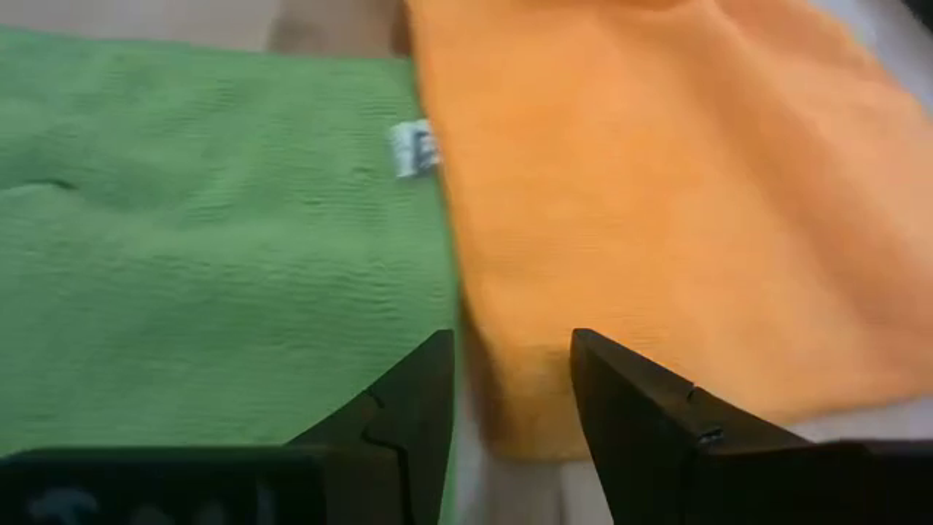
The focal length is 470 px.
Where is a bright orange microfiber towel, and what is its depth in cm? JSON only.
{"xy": [688, 145], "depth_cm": 18.2}
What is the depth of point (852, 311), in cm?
16.0
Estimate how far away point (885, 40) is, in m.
0.312
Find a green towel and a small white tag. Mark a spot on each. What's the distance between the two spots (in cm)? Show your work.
Green towel: at (228, 282), depth ≈ 11.8 cm
Small white tag: at (413, 137), depth ≈ 15.4 cm
Gap across the image ≈ 6.2 cm
Depth gap = 15.4 - 11.8 = 3.6 cm
Distance = √(gap across the image² + depth gap²) = √(6.2² + 3.6²) = 7.2 cm
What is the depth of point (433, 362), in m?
0.085
